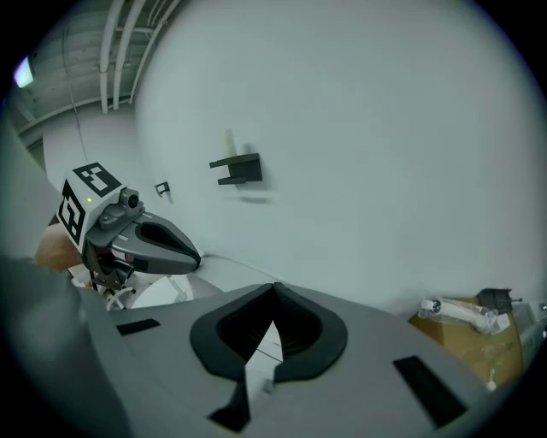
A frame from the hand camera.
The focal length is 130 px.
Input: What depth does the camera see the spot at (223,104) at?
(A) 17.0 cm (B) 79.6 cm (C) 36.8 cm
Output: (C)
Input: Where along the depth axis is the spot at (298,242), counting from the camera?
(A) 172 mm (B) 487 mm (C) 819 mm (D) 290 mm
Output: (B)
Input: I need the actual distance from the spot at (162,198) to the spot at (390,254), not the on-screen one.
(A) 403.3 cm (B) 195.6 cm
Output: (B)
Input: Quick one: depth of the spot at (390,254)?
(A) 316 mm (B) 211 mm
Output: (A)
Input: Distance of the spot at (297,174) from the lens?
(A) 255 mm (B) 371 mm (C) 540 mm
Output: (B)
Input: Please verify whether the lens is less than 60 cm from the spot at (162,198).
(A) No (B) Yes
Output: (A)
